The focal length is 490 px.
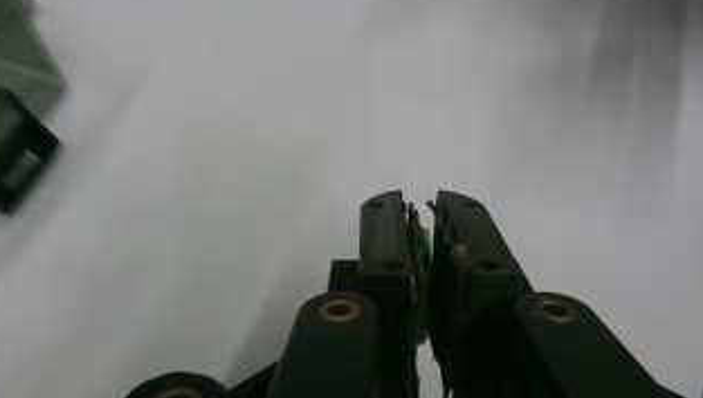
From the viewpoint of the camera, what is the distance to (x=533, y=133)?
182mm

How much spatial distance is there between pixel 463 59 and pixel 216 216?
0.115 meters

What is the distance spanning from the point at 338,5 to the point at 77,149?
0.113 metres

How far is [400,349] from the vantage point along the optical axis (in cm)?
7.7

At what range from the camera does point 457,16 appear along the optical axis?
208 millimetres

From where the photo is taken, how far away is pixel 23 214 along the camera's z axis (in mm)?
148

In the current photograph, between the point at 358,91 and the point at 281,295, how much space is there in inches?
3.25

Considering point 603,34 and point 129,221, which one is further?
point 603,34

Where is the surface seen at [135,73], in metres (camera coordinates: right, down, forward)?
(-0.076, -0.044, 0.178)

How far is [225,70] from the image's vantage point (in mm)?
182

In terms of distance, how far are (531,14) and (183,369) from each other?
19.6 cm

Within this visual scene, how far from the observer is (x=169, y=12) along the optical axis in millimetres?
194

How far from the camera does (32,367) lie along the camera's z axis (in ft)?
0.419

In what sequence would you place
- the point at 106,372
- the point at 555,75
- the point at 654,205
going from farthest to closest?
the point at 555,75, the point at 654,205, the point at 106,372

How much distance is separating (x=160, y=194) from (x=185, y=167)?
0.012 m

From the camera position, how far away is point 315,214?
0.157 m

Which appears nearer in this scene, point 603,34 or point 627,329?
point 627,329

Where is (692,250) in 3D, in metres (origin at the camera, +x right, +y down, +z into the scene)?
(0.120, 0.018, 0.164)

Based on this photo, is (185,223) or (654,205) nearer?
(185,223)

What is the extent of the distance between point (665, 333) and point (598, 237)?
0.036 meters

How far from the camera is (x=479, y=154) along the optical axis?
17.5 centimetres

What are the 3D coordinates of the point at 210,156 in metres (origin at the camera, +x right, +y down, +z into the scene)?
(-0.047, -0.014, 0.164)

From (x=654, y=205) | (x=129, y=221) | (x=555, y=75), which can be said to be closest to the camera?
(x=129, y=221)
